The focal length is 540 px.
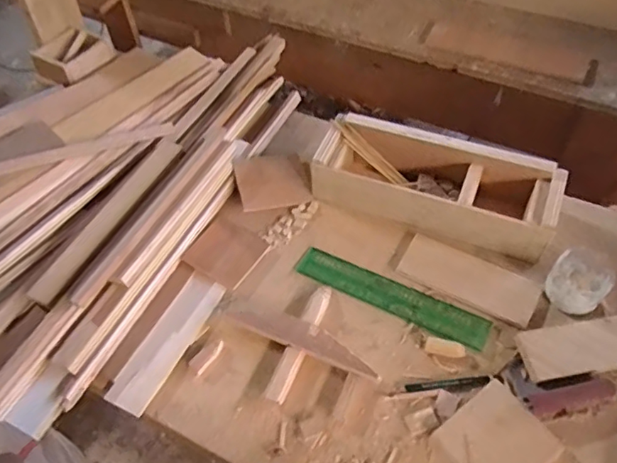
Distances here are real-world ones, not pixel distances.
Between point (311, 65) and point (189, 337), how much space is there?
2.238 ft

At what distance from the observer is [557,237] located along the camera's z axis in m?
0.729

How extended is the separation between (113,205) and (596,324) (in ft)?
2.062

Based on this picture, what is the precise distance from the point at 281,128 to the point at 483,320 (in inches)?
16.36

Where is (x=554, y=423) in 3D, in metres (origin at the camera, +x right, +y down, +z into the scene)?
(0.268, 0.209, 0.591)

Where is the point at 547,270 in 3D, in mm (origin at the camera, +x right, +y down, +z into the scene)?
(306, 50, 694)

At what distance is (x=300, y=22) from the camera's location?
102.6 centimetres

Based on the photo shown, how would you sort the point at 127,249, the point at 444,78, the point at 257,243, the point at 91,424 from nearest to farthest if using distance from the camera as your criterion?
the point at 127,249 → the point at 257,243 → the point at 444,78 → the point at 91,424

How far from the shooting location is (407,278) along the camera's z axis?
0.703 m

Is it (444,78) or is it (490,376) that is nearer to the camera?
(490,376)

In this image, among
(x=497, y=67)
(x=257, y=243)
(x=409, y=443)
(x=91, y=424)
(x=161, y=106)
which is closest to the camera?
(x=409, y=443)

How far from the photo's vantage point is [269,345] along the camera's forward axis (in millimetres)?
656

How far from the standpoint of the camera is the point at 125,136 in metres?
0.811

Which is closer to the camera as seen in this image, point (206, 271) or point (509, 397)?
point (509, 397)

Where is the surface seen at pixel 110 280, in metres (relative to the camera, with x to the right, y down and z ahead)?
(-0.240, 0.060, 0.655)

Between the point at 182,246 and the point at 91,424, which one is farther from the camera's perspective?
the point at 91,424

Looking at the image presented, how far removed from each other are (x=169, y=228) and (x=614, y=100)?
0.743 metres

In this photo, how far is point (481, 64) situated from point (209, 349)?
0.683 m

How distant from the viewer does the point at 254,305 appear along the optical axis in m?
0.684

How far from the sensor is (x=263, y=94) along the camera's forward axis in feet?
2.858

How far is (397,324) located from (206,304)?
0.238m

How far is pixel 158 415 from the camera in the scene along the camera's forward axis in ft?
2.014

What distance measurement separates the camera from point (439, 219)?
0.701m
